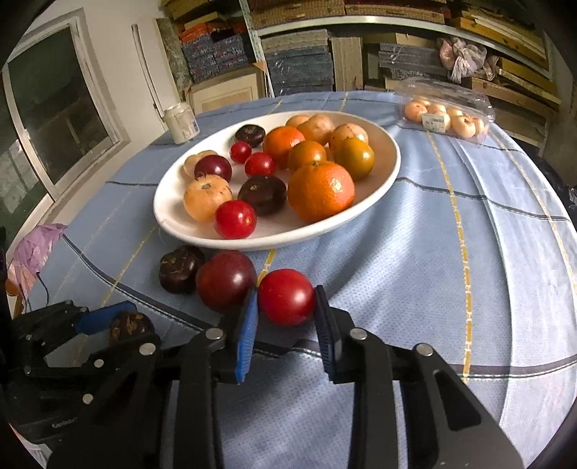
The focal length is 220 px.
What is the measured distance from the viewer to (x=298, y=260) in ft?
0.54

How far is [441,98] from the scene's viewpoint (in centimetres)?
26.3

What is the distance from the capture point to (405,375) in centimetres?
6.3

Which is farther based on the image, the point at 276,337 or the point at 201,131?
the point at 201,131

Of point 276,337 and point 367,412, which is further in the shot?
point 276,337

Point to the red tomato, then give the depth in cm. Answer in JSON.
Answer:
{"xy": [287, 297], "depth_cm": 11.2}

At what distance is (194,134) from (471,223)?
0.52 m

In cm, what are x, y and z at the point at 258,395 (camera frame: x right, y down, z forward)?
(-1.5, 9.0, 10.3)

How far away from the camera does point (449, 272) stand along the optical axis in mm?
126

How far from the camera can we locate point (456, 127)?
0.794ft

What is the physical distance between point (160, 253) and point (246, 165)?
12.7cm

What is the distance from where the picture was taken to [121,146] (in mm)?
1043

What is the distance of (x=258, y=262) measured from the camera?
0.17m

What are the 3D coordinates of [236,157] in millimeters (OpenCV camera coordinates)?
(-61, -100, 259)

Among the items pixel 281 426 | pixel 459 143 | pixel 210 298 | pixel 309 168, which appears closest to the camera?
pixel 281 426

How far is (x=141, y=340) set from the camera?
0.347 feet

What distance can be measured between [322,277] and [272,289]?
0.05 metres

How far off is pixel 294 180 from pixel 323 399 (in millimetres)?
142
